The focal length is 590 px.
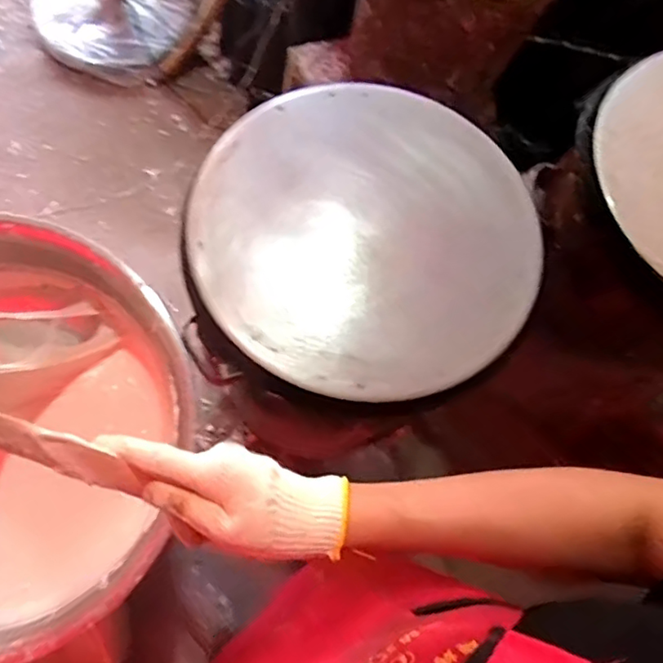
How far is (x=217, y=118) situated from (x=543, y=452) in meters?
1.178

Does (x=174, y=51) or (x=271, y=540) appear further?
(x=174, y=51)

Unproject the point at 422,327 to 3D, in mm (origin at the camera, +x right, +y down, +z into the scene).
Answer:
(89, -4, 605)

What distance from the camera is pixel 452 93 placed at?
103.6cm

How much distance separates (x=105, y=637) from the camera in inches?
38.08

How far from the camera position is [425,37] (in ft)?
3.025

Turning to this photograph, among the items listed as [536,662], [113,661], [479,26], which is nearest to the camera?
[536,662]

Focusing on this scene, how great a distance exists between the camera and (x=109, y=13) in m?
1.582

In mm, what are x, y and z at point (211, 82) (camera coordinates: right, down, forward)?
(-348, -715, 1664)

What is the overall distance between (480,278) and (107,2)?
1497 millimetres

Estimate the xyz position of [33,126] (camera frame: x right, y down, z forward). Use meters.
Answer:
(-0.803, -0.556, 1.507)

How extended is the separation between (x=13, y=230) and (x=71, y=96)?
3.447 feet

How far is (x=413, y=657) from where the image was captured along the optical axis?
44.3 centimetres

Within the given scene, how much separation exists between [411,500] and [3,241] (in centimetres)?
58.7

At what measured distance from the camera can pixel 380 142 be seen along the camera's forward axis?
67.7 centimetres

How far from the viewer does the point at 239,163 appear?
0.648 metres

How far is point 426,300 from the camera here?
61.2 cm

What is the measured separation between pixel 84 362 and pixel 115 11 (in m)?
1.275

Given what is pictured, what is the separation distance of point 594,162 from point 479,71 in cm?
33.1

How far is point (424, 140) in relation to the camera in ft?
2.177

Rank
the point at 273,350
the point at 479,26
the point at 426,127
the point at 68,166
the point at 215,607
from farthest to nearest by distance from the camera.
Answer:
the point at 68,166
the point at 215,607
the point at 479,26
the point at 426,127
the point at 273,350

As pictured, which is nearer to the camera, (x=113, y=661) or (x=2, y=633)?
(x=2, y=633)

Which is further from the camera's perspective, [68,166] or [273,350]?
[68,166]
